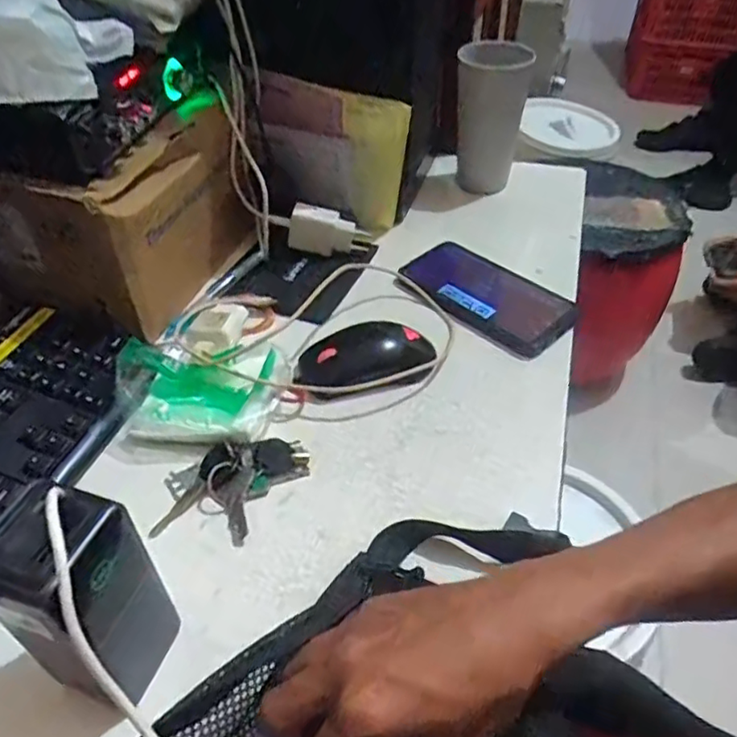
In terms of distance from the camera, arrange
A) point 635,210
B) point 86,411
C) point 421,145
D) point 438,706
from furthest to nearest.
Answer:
point 635,210 > point 421,145 > point 86,411 > point 438,706

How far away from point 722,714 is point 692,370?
3.338ft

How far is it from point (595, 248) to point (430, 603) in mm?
1020

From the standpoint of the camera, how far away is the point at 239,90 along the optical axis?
569 mm

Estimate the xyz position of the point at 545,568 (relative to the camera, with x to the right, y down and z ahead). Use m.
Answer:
(0.084, 0.095, 0.296)

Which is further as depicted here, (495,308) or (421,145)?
(421,145)

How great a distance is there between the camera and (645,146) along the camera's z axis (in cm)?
246.9

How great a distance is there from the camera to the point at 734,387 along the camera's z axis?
1.535 meters

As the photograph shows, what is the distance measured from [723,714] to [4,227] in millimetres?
907

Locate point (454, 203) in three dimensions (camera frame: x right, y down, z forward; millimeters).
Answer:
(103, -195, 739)

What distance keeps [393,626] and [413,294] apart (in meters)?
0.363

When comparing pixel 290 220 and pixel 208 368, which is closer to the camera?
pixel 208 368

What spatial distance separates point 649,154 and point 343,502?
258.9cm

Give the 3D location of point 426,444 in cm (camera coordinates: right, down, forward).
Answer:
(4.4, 5.7, 46.6)

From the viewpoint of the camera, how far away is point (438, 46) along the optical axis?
632 millimetres

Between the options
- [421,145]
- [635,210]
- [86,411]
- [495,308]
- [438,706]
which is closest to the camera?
[438,706]

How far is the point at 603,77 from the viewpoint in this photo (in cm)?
242.2

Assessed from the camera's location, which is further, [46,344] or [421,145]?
[421,145]

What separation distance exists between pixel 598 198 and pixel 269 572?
1.185 metres

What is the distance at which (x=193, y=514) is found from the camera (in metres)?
0.423

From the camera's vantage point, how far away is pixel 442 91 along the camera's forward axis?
2.260 ft

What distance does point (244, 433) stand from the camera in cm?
44.8

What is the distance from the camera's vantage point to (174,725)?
28.1 centimetres
